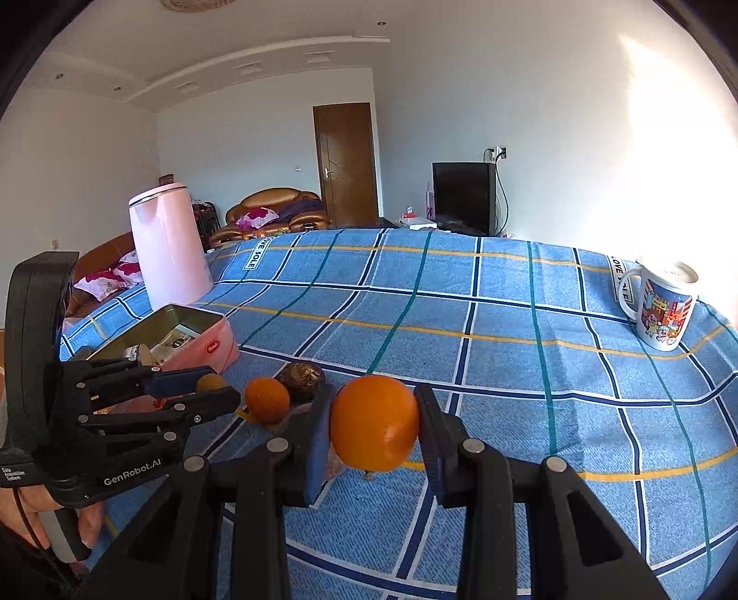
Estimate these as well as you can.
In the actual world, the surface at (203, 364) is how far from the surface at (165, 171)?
The vector from the surface at (203, 364) to the surface at (165, 171) has a length of 4792 millimeters.
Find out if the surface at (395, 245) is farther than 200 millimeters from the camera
yes
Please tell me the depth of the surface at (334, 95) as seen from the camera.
Relative to the camera, the surface at (334, 95) sits at a depth of 3317 millimeters.
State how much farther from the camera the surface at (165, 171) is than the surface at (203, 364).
The offset in depth of the surface at (165, 171) relative to the surface at (203, 364) is 2865 millimeters.
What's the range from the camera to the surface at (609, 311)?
The surface at (609, 311) is at a depth of 282 millimeters.
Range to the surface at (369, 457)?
The z-distance from the camera to the surface at (369, 457) is 95 millimeters.
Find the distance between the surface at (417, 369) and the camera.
The distance from the camera to the surface at (417, 369) is 247 millimeters.
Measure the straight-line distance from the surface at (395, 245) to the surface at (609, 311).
Measured point to point, the surface at (395, 245) and the surface at (609, 311) are 331 millimeters apart.
